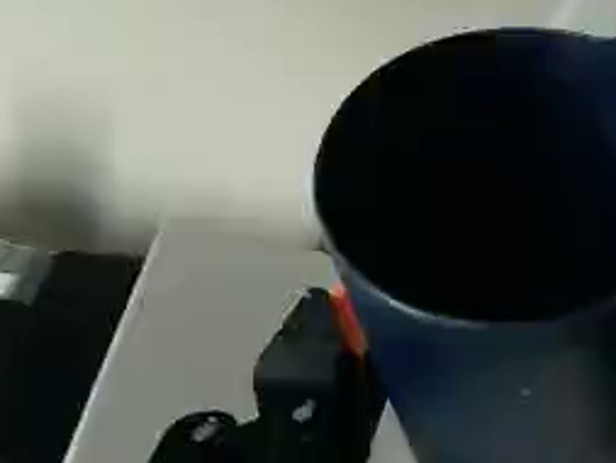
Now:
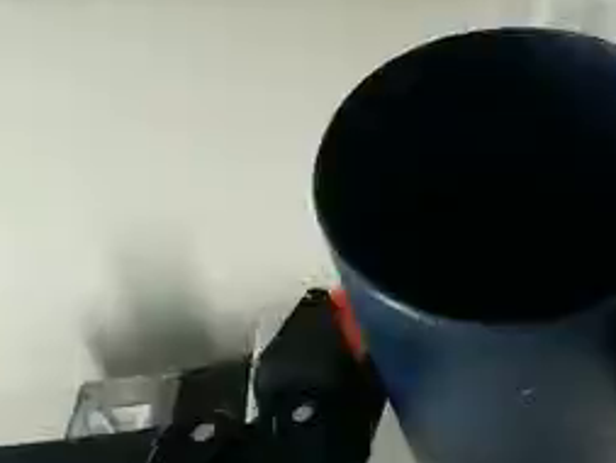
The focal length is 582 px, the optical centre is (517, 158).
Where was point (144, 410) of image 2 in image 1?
[5, 279]
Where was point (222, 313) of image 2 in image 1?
[124, 211]
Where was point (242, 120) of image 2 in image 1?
[221, 18]
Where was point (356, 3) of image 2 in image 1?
out of view
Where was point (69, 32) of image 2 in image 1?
out of view
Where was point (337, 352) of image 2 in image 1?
on the gripper
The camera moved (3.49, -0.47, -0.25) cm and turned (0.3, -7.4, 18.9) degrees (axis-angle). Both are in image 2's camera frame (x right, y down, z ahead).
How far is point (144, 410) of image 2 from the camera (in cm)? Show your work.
In image 1: (5, 279)
Lens distortion: small
Without the rotation = (5, 279) rotated by (-0.3, 7.4, -18.9) degrees = (182, 405)
Parallax in x = 182 − 144 = 38 px
Pixels from centre = 182 − 517 = -335 px
Depth = (focal length × move right − pixels from centre × move ahead) / parallax = (582 × 3.49 − (-335) × (-0.25)) / 38 = (2031.18 − 83.75) / 38 = 1947.43 / 38 = 51.2 cm
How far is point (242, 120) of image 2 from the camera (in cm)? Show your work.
In image 1: (221, 18)
Lens distortion: small
Without the rotation = (221, 18) rotated by (-0.3, 7.4, -18.9) degrees = (283, 115)
Parallax in x = 283 − 242 = 41 px
Pixels from centre = 283 − 517 = -234 px
Depth = (focal length × move right − pixels from centre × move ahead) / parallax = (582 × 3.49 − (-234) × (-0.25)) / 41 = (2031.18 − 58.5) / 41 = 1972.68 / 41 = 48.1 cm
